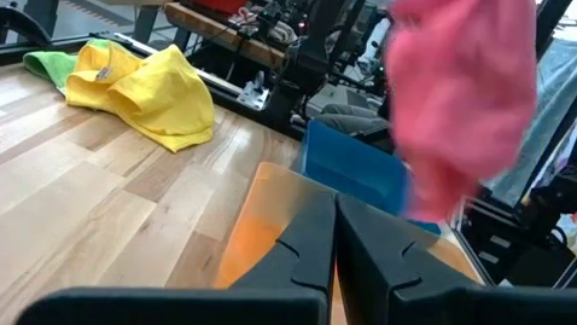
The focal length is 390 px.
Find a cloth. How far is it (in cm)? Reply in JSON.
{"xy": [569, 61], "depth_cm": 292.2}
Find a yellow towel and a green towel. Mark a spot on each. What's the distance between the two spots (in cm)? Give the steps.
Yellow towel: at (150, 91), depth ≈ 53.3 cm
Green towel: at (48, 63), depth ≈ 52.8 cm
Gap in the image plane ≈ 14.2 cm
Depth gap = 53.3 − 52.8 = 0.5 cm
Total distance = √(gap in the image plane² + depth gap²) = √(14.2² + 0.5²) = 14.2 cm
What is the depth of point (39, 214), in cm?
31.4
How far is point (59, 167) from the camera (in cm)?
37.7
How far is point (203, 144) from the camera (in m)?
0.563
